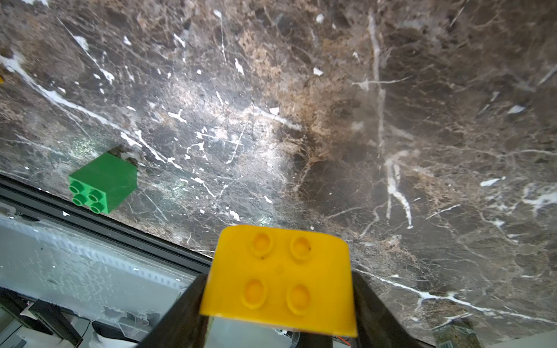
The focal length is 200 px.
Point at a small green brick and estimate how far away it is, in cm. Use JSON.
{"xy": [103, 183], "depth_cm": 17.4}
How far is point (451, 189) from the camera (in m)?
0.159
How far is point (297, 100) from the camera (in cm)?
13.9
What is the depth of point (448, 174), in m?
0.152
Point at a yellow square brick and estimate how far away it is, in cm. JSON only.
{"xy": [279, 282], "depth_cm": 7.2}
